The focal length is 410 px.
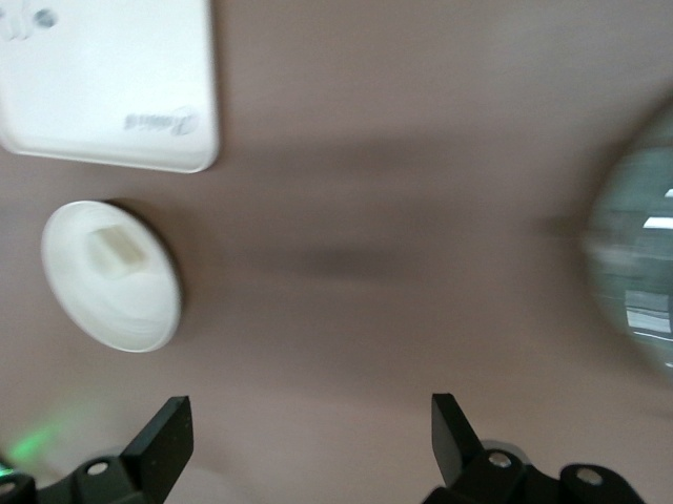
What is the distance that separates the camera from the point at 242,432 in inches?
21.10

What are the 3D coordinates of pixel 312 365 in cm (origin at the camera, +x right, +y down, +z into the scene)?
(-3.0, 12.6, 45.7)

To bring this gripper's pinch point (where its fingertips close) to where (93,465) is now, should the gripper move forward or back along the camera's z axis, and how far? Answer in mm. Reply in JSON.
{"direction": "back", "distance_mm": 61}

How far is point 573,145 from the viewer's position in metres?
0.301

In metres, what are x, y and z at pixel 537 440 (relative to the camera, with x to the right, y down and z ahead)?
(0.195, 0.184, 0.396)

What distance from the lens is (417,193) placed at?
0.352 metres

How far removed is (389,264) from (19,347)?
2.066 ft

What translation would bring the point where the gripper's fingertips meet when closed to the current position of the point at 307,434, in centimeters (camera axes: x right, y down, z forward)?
(-2.8, 16.2, 33.3)

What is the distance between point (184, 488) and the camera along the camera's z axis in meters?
0.626

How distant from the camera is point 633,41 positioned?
269 mm

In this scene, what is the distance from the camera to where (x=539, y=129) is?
30.5 cm

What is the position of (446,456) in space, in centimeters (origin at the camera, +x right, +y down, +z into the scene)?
(3.4, 6.4, 12.8)

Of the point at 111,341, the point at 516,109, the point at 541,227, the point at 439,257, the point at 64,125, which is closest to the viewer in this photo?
the point at 516,109

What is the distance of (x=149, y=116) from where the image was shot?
1.328 feet

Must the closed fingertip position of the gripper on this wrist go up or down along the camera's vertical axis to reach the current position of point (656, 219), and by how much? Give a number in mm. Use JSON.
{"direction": "up", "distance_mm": 79}

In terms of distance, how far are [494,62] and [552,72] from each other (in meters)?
0.041

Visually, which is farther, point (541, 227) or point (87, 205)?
point (87, 205)

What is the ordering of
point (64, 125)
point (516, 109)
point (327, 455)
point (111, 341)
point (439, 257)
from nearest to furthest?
point (516, 109)
point (439, 257)
point (64, 125)
point (327, 455)
point (111, 341)

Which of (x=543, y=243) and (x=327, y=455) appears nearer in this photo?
(x=543, y=243)

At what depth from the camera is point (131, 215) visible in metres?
0.466

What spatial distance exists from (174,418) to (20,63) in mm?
482

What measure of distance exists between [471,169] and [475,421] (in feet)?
0.837

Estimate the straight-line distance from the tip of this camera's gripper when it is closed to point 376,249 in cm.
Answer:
23.3

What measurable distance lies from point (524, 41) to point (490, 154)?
0.269ft

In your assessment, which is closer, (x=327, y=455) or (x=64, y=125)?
(x=64, y=125)

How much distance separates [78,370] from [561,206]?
0.676m

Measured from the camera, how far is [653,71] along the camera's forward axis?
0.271 meters
